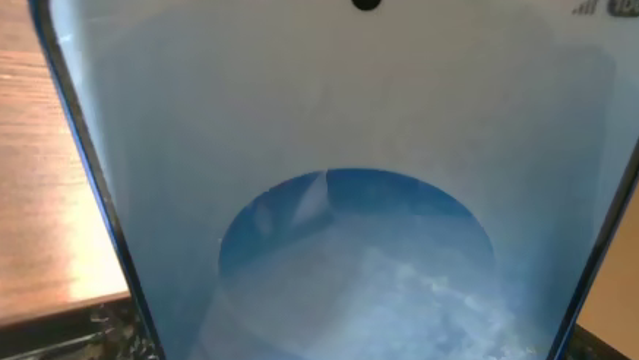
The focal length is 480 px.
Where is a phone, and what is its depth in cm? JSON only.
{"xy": [364, 107], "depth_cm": 5.9}
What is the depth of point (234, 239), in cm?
6.9
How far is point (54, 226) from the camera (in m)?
0.226
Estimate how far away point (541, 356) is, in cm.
8.3
